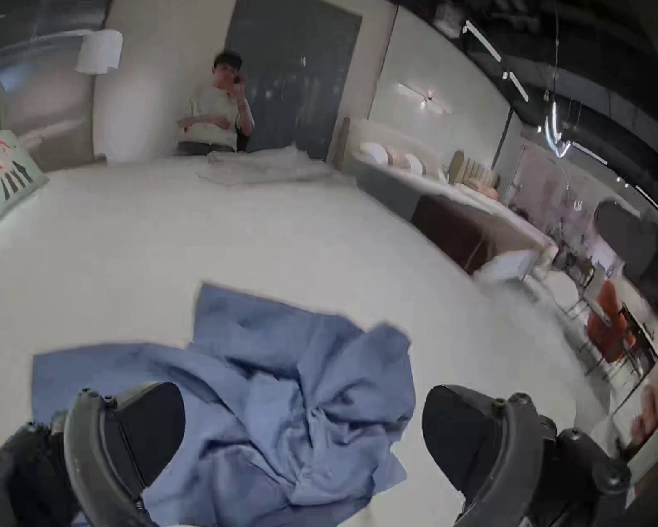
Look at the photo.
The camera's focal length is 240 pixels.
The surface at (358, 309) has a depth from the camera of 14.3 inches.
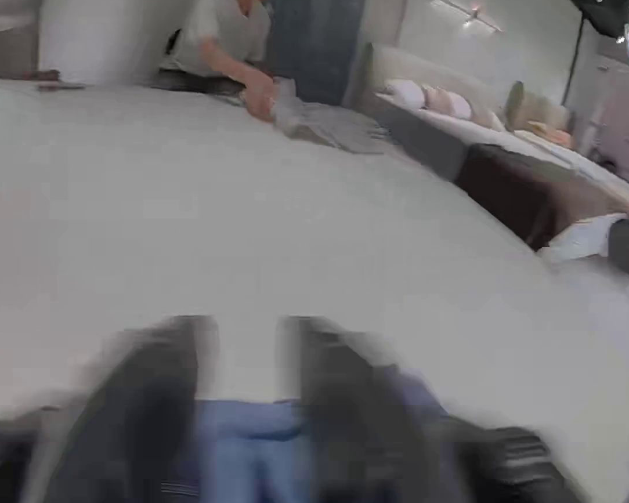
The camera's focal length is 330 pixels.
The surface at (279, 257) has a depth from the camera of 16.4 inches.
